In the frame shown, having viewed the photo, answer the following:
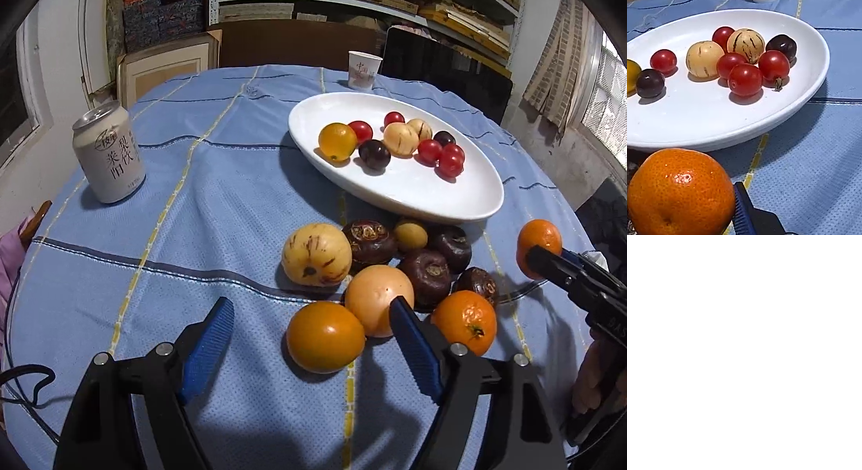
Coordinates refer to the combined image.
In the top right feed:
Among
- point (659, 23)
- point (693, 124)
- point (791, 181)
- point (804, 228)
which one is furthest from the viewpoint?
point (659, 23)

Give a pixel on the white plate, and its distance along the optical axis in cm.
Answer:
(680, 121), 23.2 cm

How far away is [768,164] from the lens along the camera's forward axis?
19.4 cm

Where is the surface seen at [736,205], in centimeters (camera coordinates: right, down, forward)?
(-0.2, 3.7, 11.1)

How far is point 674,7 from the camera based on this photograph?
0.55 metres

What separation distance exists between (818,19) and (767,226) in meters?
0.37

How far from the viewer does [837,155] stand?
0.622ft

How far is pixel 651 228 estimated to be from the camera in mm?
95

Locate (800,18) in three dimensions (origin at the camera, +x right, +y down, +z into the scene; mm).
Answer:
(94, -154, 400)

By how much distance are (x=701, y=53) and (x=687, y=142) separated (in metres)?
0.13

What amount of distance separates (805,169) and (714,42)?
0.17 m

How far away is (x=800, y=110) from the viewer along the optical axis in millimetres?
235

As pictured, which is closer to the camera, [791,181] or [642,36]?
[791,181]

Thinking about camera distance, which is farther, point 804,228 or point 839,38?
point 839,38

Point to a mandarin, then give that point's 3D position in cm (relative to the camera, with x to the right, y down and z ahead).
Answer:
[680, 203], at (-2.3, 3.3, 9.5)

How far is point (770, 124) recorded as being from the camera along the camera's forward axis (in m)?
0.17

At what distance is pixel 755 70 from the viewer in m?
0.23

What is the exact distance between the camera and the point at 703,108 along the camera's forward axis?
0.24m

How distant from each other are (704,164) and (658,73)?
0.17m
